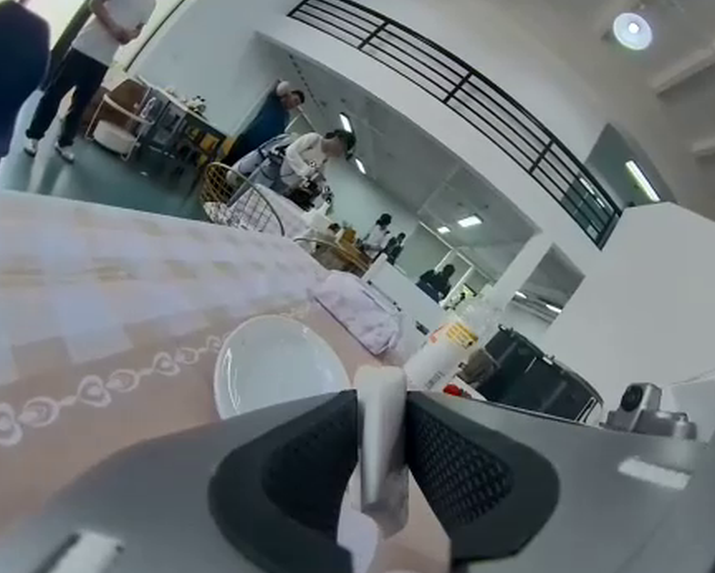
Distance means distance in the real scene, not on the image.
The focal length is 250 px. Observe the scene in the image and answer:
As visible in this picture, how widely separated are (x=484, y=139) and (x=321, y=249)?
250.0 centimetres

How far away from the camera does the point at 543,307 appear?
344.6 centimetres

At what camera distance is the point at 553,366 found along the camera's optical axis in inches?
63.87

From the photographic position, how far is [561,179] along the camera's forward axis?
102.62 inches

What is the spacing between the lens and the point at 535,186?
8.621 ft

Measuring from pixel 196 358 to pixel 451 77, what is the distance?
403.6 centimetres

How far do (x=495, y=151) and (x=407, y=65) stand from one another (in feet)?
5.56

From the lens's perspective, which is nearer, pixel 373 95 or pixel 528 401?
pixel 528 401

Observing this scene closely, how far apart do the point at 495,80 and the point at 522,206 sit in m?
1.86

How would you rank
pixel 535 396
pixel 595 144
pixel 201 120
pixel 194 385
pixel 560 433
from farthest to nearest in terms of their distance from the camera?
pixel 595 144 → pixel 201 120 → pixel 535 396 → pixel 194 385 → pixel 560 433

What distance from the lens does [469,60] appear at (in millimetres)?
2476

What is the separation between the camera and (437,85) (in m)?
2.64

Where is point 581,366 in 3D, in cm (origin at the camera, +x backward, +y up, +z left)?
(-192.6, -87.0, -226.1)

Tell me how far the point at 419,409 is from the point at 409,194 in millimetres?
5253

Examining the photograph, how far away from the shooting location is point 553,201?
261.6cm

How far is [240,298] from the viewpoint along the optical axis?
0.880 ft

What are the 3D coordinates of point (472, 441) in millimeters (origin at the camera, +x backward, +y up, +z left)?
(-60, -44, -31)

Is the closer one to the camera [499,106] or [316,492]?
[316,492]

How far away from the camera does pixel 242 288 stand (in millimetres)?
286

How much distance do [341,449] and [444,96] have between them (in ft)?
12.60

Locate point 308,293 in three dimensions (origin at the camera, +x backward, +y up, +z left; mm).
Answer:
(-416, -13, 82)

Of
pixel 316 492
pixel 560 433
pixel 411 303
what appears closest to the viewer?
pixel 560 433
